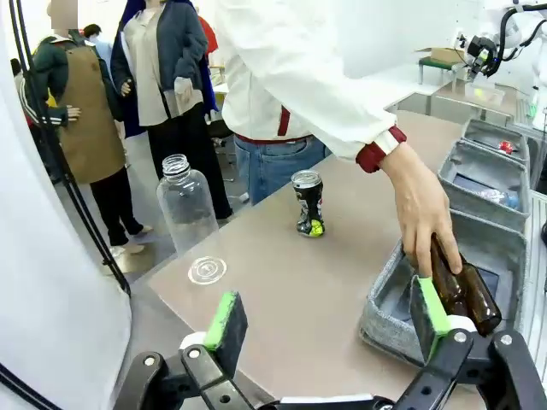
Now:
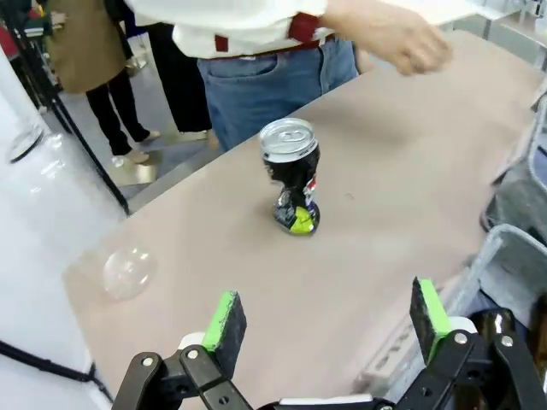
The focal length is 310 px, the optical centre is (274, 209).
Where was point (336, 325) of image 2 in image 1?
[347, 274]
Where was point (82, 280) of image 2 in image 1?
[168, 282]
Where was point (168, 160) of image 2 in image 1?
[163, 249]
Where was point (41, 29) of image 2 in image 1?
[59, 119]
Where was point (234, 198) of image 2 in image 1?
[269, 226]
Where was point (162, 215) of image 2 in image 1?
[223, 239]
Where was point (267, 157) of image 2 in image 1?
[298, 186]
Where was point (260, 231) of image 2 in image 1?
[290, 239]
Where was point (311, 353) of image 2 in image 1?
[337, 289]
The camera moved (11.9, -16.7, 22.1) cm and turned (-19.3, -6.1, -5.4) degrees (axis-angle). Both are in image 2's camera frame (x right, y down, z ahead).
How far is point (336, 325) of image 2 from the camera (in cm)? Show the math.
Match in image 1: (347, 274)
Lens distortion: too large to triangulate
Depth by eye ≈ 29.7 cm
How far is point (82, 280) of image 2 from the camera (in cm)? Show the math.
Match in image 1: (168, 282)
Lens distortion: too large to triangulate
Depth by eye ≈ 35.4 cm
